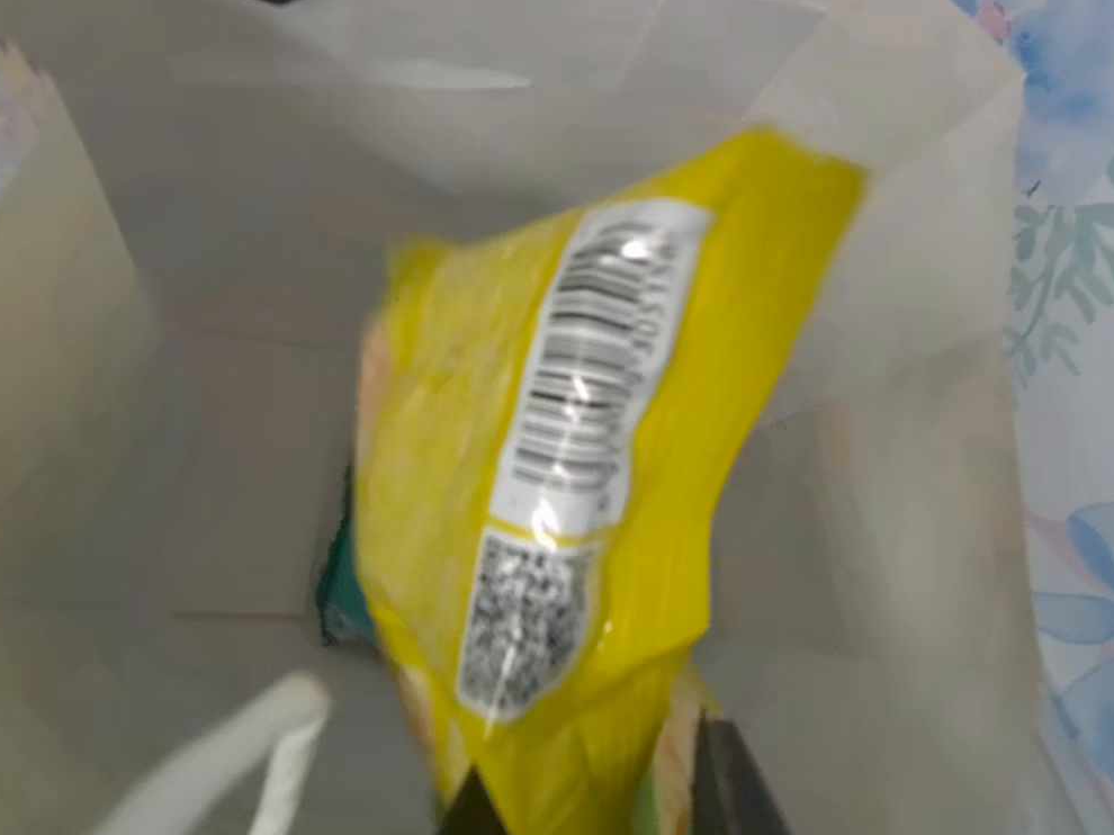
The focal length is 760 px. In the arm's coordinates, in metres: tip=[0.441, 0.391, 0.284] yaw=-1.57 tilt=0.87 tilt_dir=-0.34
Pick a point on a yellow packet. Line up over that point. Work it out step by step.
Yellow packet: pixel (575, 356)
Going straight down, the gripper lands at: (604, 764)
Gap right in the picture ~ -0.013 m
Gap up in the picture ~ 0.042 m
Picture right, in the arm's axes = (cos(yaw), sin(yaw)) = (cos(-1.57), sin(-1.57)) = (0.001, -1.000)
Picture up, in the arm's axes = (-sin(yaw), cos(yaw)) = (1.000, 0.001)
Move = gap right * picture right + gap up * picture up = -0.013 * (0.001, -1.000) + 0.042 * (1.000, 0.001) = (0.042, 0.013) m
Target = tip + move = (0.441, 0.391) + (0.042, 0.013) = (0.483, 0.404) m
Distance to move = sqrt(0.042**2 + 0.013**2) = 0.044 m
Lined up before moving (within 0.02 m)? 0.044 >= 0.02, so no
